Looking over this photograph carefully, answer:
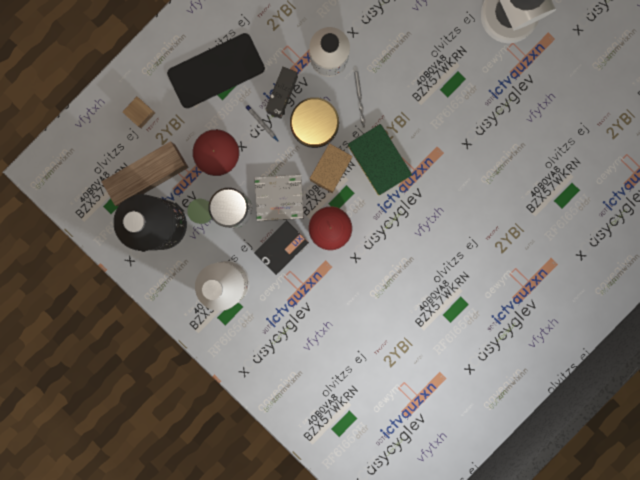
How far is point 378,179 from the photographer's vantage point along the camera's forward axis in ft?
6.655

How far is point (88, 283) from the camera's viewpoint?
9.734 feet

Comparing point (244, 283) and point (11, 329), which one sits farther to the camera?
point (11, 329)

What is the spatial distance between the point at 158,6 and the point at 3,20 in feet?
1.286

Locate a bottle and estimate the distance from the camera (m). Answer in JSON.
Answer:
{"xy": [329, 51], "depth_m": 1.894}

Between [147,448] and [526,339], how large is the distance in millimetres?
1261

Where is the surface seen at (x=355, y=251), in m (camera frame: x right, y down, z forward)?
(0.062, 0.020, 2.052)

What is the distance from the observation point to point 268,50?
6.735 ft

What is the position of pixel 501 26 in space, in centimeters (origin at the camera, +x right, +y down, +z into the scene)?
(31.1, -36.6, 201.8)

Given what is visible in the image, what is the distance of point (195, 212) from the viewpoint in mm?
2021

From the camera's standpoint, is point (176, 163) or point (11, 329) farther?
point (11, 329)

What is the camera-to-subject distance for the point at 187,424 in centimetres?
296.7

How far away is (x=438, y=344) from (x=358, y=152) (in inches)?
14.25

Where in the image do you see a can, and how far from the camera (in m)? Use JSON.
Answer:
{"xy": [314, 122], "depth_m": 2.018}

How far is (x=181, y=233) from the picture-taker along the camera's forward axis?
1.995m

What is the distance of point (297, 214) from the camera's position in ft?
6.655

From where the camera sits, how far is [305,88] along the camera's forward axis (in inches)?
80.81

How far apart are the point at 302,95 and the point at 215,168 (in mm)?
206

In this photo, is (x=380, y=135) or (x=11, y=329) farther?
(x=11, y=329)
